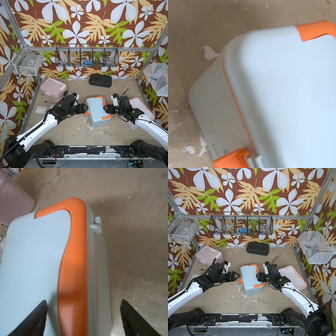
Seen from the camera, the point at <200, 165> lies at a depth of 25.4 centimetres.
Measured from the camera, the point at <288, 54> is 17.3 centimetres away.
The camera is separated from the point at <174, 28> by 28.8 centimetres.
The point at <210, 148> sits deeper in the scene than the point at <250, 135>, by 9.7 centimetres.
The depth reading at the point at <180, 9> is 30.1 centimetres.
